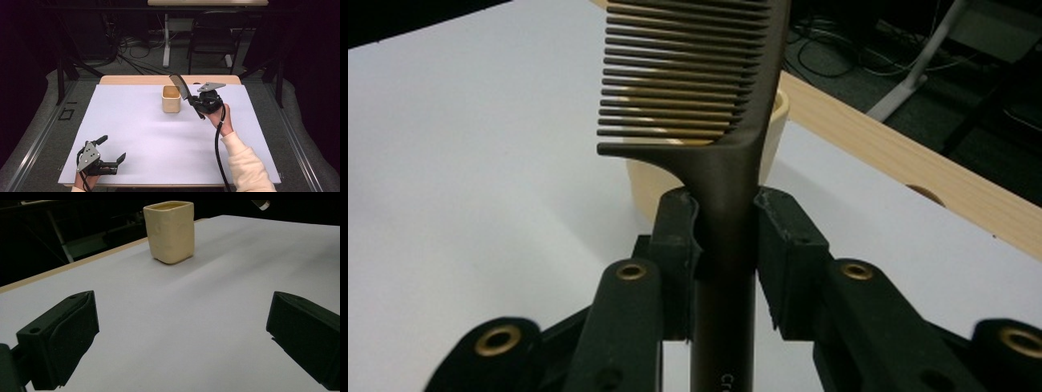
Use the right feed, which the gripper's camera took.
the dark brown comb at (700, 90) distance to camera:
0.099 m
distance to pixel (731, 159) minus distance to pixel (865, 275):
0.026 m
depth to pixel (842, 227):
0.287 m
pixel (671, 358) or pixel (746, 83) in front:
Pixel (746, 83)
